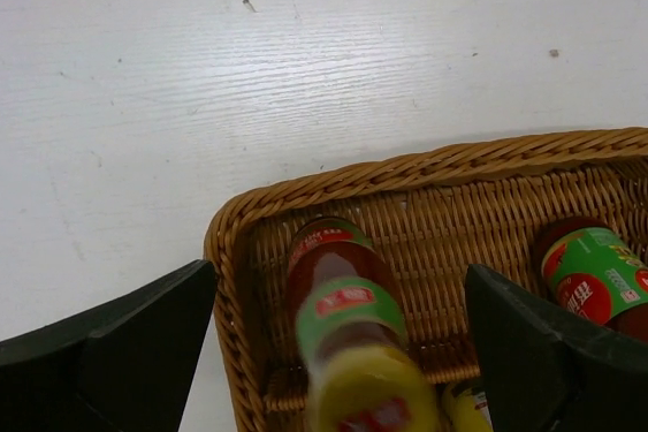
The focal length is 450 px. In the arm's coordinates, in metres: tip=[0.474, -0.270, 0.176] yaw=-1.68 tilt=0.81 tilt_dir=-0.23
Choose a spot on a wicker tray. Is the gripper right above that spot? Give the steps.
Wicker tray: pixel (450, 206)
Going straight down, the gripper lands at: (327, 247)
Offset right in the image ≈ 0.089 m
Offset up in the image ≈ 0.014 m
Image right, in the arm's axes = (cos(yaw), sin(yaw)) = (cos(-1.68), sin(-1.68)) = (-0.109, -0.994)
Image up, in the arm's axes = (-sin(yaw), cos(yaw)) = (0.994, -0.109)
Move = offset right · image right + offset up · image up = 0.089 · (-0.109, -0.994) + 0.014 · (0.994, -0.109) = (0.004, -0.090) m
Goal = tip + move = (0.474, -0.270) + (0.004, -0.090) = (0.478, -0.360) m
Length of the move = √(0.004² + (-0.090)²) = 0.090 m
Lined up (within 0.02 m)? 0.090 ≥ 0.02, so no
